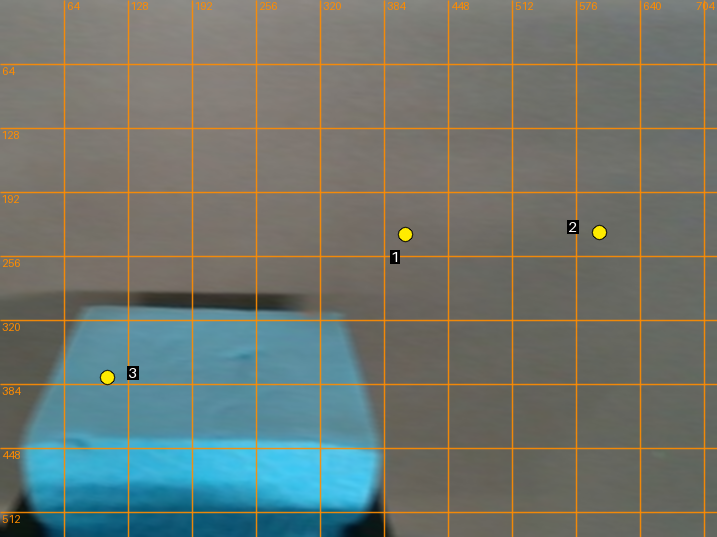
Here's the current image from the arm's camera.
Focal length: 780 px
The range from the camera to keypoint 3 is 14.2 centimetres.
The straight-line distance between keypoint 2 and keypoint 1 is 4.7 centimetres.
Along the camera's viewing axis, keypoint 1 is 18.3 centimetres out.
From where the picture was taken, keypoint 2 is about 19.4 centimetres away.
